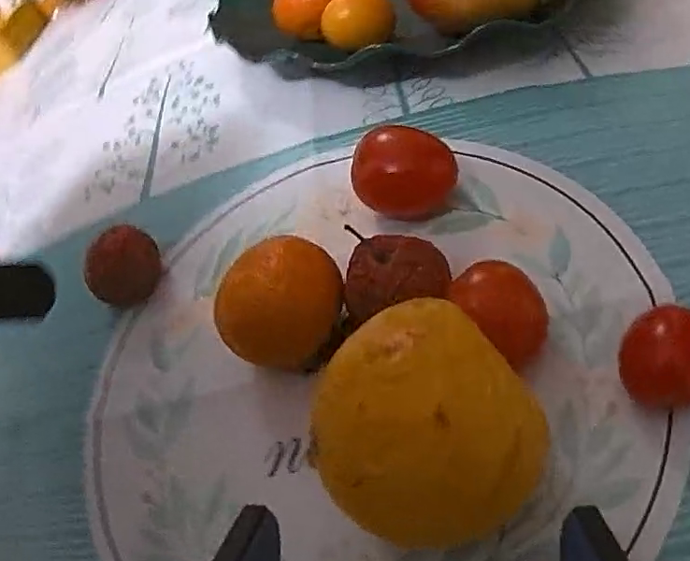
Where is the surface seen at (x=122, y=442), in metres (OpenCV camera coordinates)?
(-0.081, 0.055, 0.188)

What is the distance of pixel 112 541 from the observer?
0.166 meters

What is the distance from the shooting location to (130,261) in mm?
209

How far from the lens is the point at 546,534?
0.127 metres

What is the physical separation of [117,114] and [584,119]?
0.895ft

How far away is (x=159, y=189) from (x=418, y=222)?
0.444 ft

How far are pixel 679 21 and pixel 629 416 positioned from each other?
0.214 meters

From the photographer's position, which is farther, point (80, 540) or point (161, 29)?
point (161, 29)

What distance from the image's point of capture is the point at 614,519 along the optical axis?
0.124 m

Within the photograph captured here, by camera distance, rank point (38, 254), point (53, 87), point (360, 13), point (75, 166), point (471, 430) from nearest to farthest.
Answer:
point (471, 430) → point (360, 13) → point (38, 254) → point (75, 166) → point (53, 87)

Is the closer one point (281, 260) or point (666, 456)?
point (666, 456)

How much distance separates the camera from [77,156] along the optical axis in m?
0.323

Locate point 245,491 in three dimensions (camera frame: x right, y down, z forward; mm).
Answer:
(-31, 62, 162)

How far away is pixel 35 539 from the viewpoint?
0.581 feet

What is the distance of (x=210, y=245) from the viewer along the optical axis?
0.229 m

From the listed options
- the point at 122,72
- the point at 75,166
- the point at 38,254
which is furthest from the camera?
the point at 122,72

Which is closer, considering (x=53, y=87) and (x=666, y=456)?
(x=666, y=456)

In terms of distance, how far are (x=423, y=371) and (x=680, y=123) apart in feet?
0.535

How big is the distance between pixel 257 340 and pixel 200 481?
0.051m

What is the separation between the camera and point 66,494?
7.23 inches

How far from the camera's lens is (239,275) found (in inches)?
6.56

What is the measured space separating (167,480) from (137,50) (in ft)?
1.116

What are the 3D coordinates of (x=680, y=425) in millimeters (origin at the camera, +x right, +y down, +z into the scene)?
(90, 37, 131)
